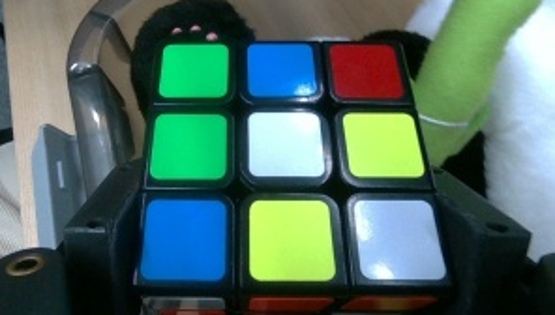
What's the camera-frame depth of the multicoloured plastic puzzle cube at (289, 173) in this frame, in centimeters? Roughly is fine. 8
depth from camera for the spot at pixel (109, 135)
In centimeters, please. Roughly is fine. 12
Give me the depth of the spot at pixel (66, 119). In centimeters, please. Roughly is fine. 26
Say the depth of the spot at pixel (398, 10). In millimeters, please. 305
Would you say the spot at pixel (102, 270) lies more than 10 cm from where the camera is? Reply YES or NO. NO
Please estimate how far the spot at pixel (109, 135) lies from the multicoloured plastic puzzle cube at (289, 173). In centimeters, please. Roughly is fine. 6
